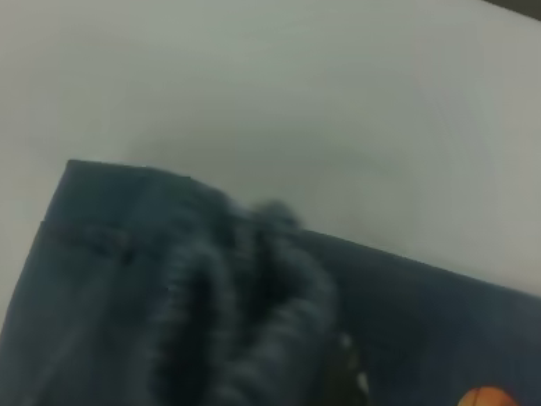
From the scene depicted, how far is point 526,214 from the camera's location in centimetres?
38.7

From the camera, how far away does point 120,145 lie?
47.1 centimetres

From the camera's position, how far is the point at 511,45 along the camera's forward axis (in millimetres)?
414

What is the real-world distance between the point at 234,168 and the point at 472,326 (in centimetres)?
14.4

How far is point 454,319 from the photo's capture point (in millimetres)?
376

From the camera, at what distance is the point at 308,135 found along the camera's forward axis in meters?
0.435

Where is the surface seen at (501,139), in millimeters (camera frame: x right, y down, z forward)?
(107, -30, 402)

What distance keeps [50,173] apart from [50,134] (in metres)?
0.025

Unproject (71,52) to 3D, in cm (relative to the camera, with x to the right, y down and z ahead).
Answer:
(-12.1, -9.2, 50.5)

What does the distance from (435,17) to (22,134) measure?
0.806ft

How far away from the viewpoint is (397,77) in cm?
43.0

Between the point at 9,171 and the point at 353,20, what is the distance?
217 millimetres

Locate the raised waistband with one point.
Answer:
(237,309)

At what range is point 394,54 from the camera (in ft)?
1.424

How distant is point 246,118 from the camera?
1.477ft
